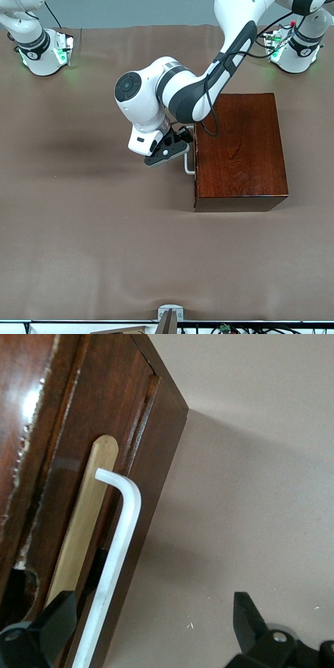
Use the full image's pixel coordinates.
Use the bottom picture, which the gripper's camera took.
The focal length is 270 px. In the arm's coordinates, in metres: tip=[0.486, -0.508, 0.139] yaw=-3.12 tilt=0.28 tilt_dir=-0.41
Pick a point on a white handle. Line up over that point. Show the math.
White handle: at (114, 564)
Going straight down, the gripper lands at: (195, 561)
Gap right in the image ≈ -0.023 m
Gap up in the image ≈ 0.026 m
Image right, in the arm's axes = (cos(yaw), sin(yaw)) = (cos(-3.12), sin(-3.12)) = (-1.000, -0.022)
Image up, in the arm's axes = (-sin(yaw), cos(yaw)) = (0.022, -1.000)
Move = gap right × image right + gap up × image up = -0.023 × (-1.000, -0.022) + 0.026 × (0.022, -1.000) = (0.024, -0.025) m
Target = tip + move = (0.486, -0.508) + (0.024, -0.025) = (0.510, -0.533) m
Length of the move = √(0.024² + (-0.025)²) = 0.035 m
Lined up before moving (within 0.02 m)? 0.035 ≥ 0.02, so no
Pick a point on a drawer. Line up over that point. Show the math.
Drawer: at (98, 404)
Going straight down, the gripper lands at: (195, 561)
Gap right in the image ≈ -0.023 m
Gap up in the image ≈ 0.120 m
Image right, in the arm's axes = (cos(yaw), sin(yaw)) = (cos(-3.12), sin(-3.12)) = (-1.000, -0.022)
Image up, in the arm's axes = (-sin(yaw), cos(yaw)) = (0.022, -1.000)
Move = gap right × image right + gap up × image up = -0.023 × (-1.000, -0.022) + 0.120 × (0.022, -1.000) = (0.026, -0.119) m
Target = tip + move = (0.486, -0.508) + (0.026, -0.119) = (0.512, -0.627) m
Length of the move = √(0.026² + (-0.119)²) = 0.122 m
Lined up before moving (within 0.02 m)? 0.122 ≥ 0.02, so no
